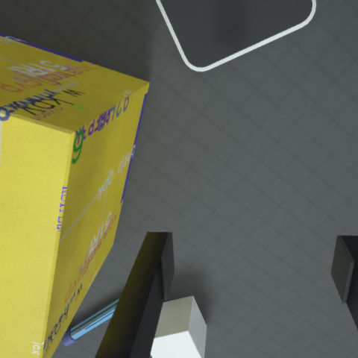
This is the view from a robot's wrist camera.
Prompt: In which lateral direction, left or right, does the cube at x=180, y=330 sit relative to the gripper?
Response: Left.

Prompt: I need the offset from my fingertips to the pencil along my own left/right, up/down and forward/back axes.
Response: Left by 10.9 cm; down by 11.4 cm; forward by 7.1 cm.

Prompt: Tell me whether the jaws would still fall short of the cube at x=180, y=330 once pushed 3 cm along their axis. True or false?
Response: True.

